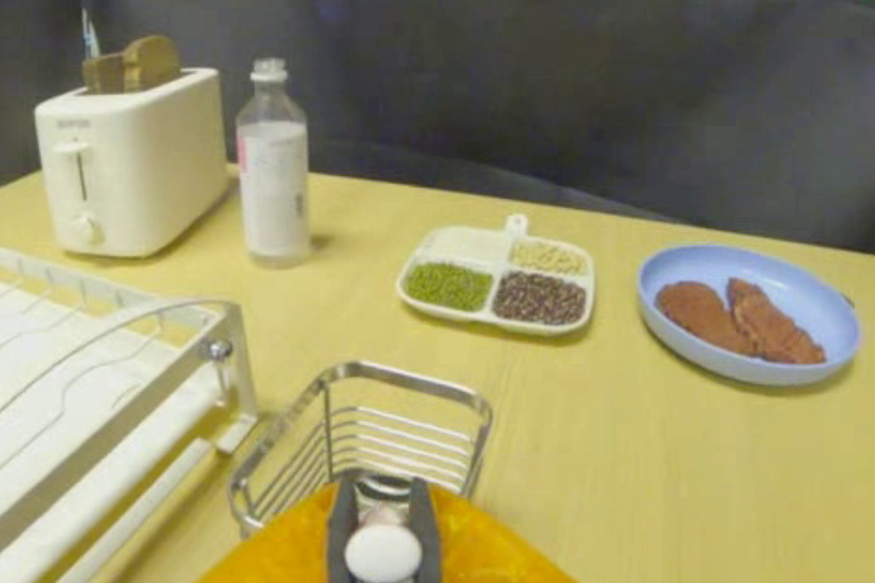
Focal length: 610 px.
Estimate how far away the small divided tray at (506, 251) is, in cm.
53.3
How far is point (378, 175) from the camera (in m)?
0.889
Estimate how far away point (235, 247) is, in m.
0.585
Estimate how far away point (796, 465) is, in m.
0.294
